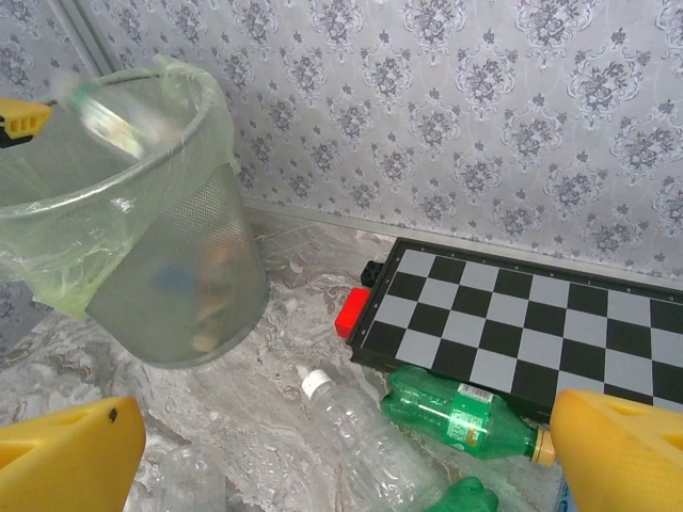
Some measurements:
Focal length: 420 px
If a flashlight at the red block at (354,304) were aimed straight at the yellow cap at (544,452), which way across the photo would its beam point, right or left?
right
To get the black-and-white checkerboard at (520,330) out of the picture by the longest sideways route, do I slide it left or right?
left
Would you agree or disagree that, from the camera's view, the green bottle at (465,496) is not on the gripper's left?
agree
Considering only the green bottle at (465,496) and the red block at (354,304), is the green bottle at (465,496) in the foreground or the background?
the foreground
A card covers exactly one half of the image, left or right. Which half must it be if the black-and-white checkerboard at (520,330) is showing?
left
If this image were projected onto a thin translucent screen, which side of the red block at (354,304) would the yellow cap at (544,452) seem to be on, left or right, to someone standing beside the projector?
right
